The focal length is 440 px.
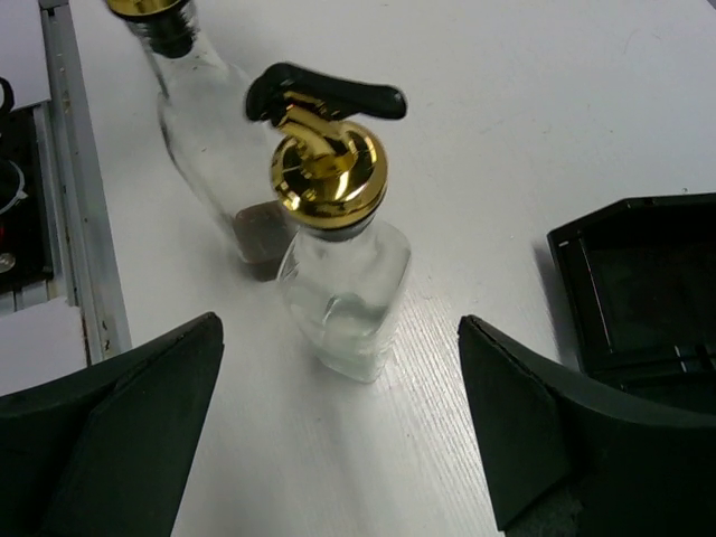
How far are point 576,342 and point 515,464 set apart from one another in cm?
30.9

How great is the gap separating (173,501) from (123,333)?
312 millimetres

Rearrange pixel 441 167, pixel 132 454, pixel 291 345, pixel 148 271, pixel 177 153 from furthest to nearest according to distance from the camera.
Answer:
pixel 441 167
pixel 148 271
pixel 291 345
pixel 177 153
pixel 132 454

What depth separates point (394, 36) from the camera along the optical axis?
0.49 meters

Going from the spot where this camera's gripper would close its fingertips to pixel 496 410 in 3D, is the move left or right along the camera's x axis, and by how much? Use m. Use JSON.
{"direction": "right", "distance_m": 0.041}

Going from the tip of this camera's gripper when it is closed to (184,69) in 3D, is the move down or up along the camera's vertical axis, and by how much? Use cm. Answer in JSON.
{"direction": "up", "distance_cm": 10.7}

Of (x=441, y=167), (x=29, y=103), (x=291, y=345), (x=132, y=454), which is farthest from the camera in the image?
(x=29, y=103)

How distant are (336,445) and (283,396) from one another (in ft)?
0.19

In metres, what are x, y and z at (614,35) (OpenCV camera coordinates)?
(0.285, -0.267, 0.481)

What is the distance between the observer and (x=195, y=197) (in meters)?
0.43

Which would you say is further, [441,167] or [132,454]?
[441,167]

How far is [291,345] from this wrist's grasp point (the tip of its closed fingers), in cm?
23.3

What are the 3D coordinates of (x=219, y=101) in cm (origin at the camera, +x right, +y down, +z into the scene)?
(-6.8, -8.5, 21.4)

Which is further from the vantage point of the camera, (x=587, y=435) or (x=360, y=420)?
(x=360, y=420)

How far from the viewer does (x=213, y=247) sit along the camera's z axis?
1.333ft

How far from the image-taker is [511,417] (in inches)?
3.85

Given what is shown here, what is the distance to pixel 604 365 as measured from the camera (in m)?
0.32

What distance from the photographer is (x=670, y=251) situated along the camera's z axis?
386 millimetres

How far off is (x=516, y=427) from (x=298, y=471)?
0.923 ft

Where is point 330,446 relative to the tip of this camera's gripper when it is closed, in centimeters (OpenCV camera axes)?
(-1.6, 11.8, 19.4)

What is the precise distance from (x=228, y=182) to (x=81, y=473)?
0.20 m

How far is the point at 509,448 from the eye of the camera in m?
0.10

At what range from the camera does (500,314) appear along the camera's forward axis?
0.38m

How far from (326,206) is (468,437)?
281mm

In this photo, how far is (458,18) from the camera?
0.50 m

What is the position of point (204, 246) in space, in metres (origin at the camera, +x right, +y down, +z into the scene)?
(-0.143, -0.027, 0.407)

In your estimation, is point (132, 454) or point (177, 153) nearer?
point (132, 454)
